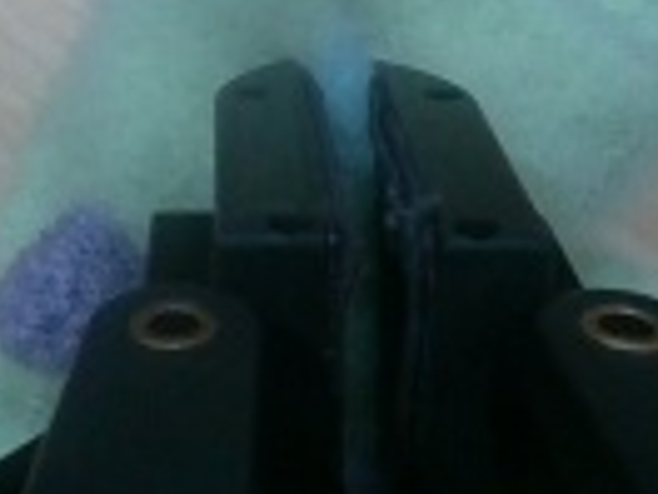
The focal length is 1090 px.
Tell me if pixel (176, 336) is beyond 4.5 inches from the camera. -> No.
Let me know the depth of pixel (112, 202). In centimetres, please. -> 8.9 centimetres.
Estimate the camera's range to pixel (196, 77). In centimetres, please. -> 9.1 centimetres.
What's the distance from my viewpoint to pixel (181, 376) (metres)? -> 0.065 metres.
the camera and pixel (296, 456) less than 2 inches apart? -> No.
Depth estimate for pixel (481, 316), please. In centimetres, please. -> 7.4 centimetres.
